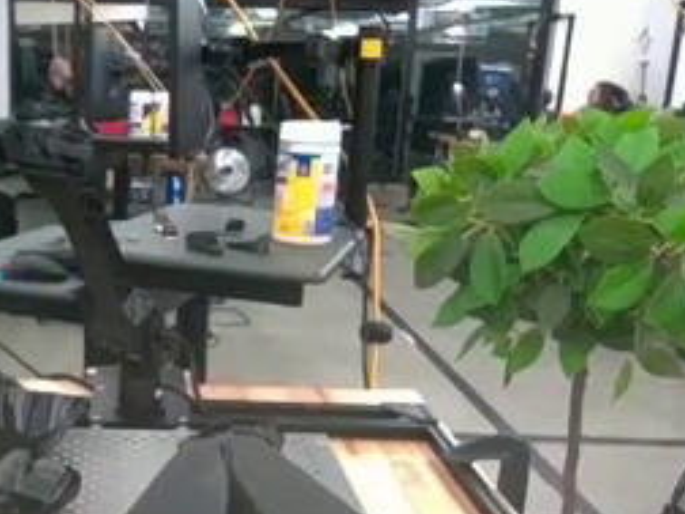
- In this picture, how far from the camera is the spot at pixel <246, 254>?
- 147.1 centimeters
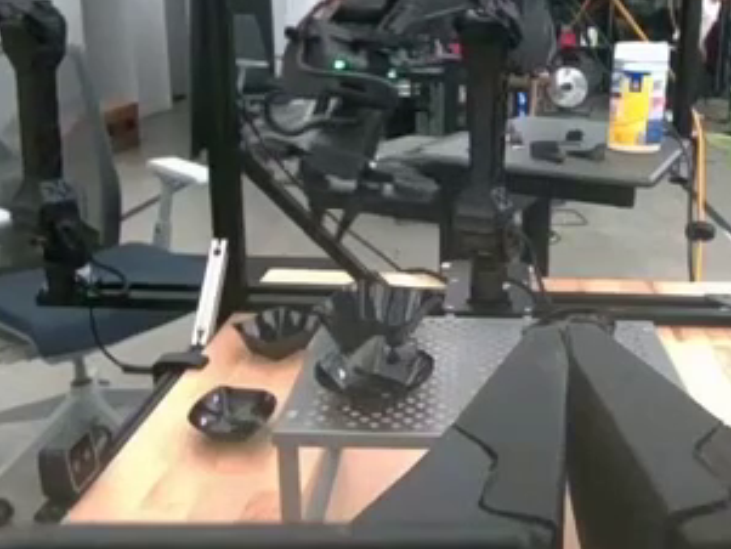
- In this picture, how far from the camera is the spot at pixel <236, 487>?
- 75.3 centimeters
